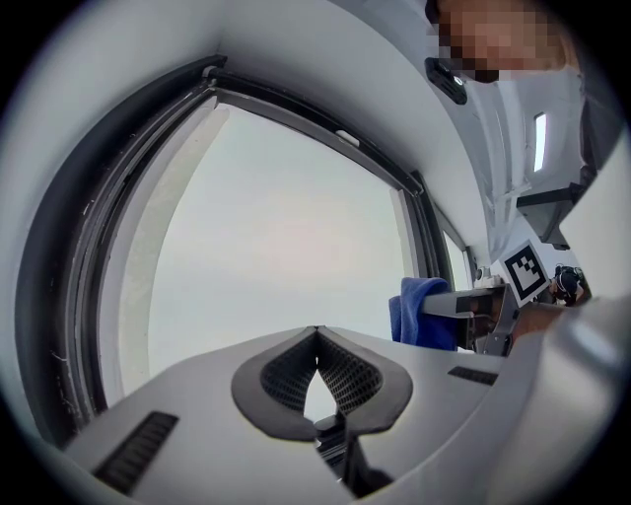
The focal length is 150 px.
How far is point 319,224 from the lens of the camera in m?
0.34

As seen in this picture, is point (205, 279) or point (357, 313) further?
point (357, 313)

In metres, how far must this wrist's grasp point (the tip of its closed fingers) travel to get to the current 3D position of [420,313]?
0.15

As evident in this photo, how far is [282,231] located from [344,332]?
23.4 cm

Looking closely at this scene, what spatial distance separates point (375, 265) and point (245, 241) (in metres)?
0.34

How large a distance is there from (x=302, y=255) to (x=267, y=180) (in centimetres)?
18.1

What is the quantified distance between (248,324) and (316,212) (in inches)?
10.71

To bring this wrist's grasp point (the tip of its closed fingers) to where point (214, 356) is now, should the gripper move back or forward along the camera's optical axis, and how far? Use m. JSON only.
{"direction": "back", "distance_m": 0.054}

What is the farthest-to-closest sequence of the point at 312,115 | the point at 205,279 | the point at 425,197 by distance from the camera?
1. the point at 425,197
2. the point at 312,115
3. the point at 205,279

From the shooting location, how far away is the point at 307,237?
0.31m

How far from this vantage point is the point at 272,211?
28.7 centimetres

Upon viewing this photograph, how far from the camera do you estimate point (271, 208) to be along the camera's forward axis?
28.8 cm

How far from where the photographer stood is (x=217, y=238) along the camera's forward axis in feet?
0.73

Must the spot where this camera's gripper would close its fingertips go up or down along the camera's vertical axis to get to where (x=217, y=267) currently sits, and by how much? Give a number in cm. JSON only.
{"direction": "up", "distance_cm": 3.0}

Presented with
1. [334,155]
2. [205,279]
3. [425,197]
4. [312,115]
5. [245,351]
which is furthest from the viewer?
[425,197]

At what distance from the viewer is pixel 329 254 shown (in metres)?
0.33

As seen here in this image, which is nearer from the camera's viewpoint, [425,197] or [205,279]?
[205,279]

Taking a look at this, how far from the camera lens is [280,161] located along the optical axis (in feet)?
1.07

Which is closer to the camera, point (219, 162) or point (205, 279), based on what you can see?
point (205, 279)

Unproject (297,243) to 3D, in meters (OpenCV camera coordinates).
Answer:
(-0.036, -0.020, 0.299)

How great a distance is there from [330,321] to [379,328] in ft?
0.55

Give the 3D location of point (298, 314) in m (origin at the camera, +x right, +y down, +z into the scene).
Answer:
(-0.031, 0.114, 0.264)

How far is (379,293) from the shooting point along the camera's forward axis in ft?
1.28

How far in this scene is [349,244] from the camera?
374 millimetres

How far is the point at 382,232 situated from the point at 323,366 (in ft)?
1.51

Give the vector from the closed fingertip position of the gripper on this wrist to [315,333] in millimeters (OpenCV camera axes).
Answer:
(-7, 3, -14)

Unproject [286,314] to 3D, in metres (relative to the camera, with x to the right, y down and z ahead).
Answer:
(-0.051, 0.110, 0.253)
